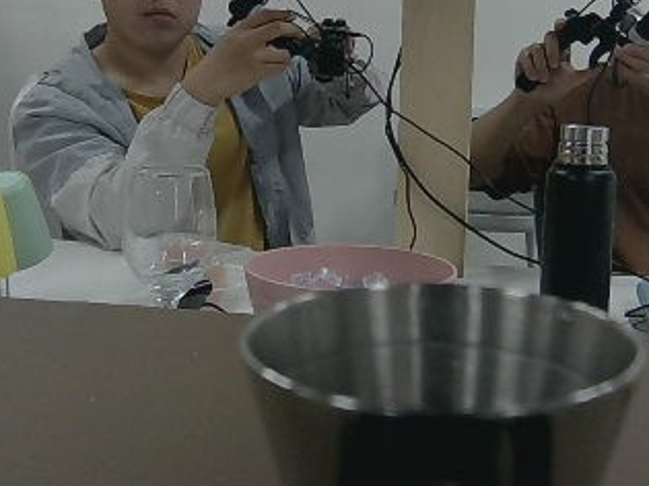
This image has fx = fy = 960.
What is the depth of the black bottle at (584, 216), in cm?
94.6
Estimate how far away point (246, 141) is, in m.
1.55
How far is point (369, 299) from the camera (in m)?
0.27
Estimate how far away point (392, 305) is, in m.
0.27
